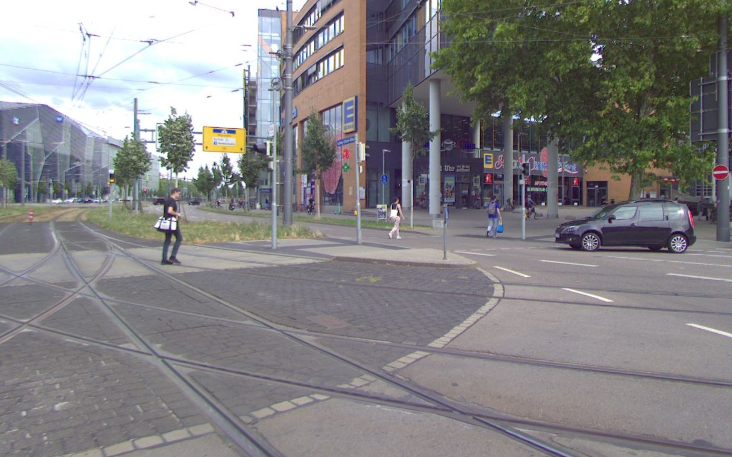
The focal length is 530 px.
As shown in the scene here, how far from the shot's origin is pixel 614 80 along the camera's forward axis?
22677 mm

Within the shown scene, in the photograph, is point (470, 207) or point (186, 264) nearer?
point (186, 264)

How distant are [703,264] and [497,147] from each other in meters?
47.2

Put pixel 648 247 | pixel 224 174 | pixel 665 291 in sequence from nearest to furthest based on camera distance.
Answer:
1. pixel 665 291
2. pixel 648 247
3. pixel 224 174

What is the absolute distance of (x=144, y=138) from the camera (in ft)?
142

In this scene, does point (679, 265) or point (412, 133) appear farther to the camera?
point (412, 133)

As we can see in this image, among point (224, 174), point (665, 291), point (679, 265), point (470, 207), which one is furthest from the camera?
point (224, 174)

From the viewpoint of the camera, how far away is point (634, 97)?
83.4 ft

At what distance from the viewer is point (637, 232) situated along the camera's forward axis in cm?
1634

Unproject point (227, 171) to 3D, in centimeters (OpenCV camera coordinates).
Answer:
(-1669, -672, 6438)

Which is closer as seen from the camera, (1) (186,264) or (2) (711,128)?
(1) (186,264)

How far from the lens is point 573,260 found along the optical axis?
1267 centimetres

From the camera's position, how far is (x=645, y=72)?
2272 cm

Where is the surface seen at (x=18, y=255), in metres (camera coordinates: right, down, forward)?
(-9.11, 0.66, 14.17)

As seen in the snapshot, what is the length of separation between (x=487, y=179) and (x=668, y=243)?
4130cm

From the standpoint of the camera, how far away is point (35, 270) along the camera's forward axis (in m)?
11.4

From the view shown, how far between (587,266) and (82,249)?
13812 mm

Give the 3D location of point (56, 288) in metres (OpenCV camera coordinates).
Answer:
(-5.19, 0.96, 9.08)

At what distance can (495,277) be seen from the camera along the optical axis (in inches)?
399

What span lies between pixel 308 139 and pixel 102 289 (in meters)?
30.1

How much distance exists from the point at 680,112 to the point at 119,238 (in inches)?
946

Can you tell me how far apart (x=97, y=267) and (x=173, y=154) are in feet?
61.7

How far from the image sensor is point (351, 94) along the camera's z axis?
48.1 meters
